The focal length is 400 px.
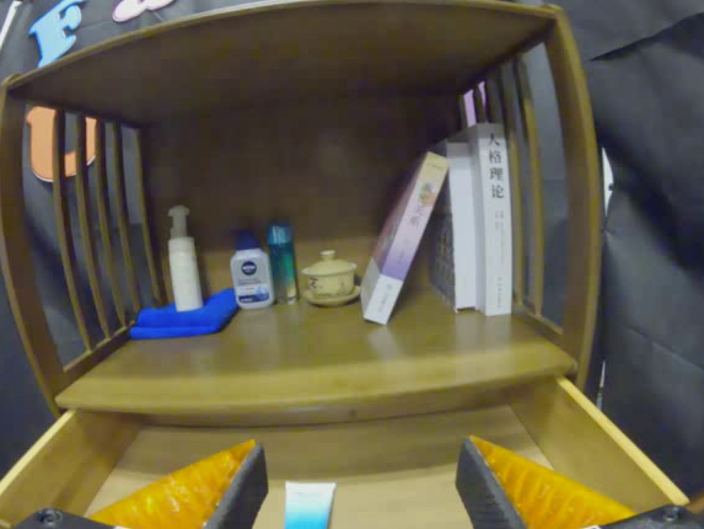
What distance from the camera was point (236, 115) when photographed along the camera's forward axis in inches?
23.33

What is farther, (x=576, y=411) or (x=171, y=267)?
(x=171, y=267)

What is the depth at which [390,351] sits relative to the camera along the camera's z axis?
1.304 ft

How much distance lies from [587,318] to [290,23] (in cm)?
41.9

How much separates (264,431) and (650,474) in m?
0.396

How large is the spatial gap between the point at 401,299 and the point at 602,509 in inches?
20.39

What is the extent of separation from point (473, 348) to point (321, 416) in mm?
191

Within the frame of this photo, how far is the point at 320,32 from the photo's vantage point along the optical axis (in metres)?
0.332

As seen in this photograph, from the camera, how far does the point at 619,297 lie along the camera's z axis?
0.842 m

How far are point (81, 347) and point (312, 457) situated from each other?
0.952 meters

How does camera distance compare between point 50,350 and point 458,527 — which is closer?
point 458,527

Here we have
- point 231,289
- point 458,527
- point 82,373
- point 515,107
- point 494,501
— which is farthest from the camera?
point 231,289

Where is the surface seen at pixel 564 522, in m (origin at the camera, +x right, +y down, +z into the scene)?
(0.057, 0.078, 0.071)

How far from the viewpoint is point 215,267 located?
2.084 feet

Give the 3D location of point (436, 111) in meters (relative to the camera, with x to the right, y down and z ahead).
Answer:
(0.139, -0.300, 0.613)

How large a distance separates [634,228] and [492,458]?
3.101 feet

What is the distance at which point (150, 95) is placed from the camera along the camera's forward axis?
16.64 inches

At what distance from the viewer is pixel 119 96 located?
393 mm

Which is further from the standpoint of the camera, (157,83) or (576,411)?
(157,83)

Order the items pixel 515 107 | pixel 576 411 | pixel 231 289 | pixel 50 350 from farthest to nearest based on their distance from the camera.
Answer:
pixel 231 289
pixel 515 107
pixel 50 350
pixel 576 411

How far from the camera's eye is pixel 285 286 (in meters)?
0.628

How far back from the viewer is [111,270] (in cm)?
47.5

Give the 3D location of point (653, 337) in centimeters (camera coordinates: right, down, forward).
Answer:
(71.9, 18.5, 72.6)
